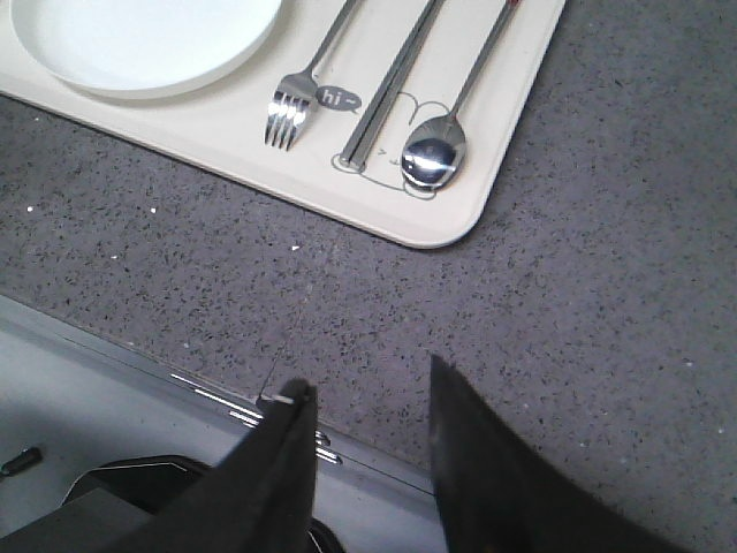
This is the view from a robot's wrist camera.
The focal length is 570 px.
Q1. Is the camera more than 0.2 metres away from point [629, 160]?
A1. Yes.

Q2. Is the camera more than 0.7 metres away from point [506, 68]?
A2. No.

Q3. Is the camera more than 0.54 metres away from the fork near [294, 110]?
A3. No.

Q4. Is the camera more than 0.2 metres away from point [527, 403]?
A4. Yes.

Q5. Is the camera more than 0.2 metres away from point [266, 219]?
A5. Yes.

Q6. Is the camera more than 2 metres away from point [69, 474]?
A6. No.

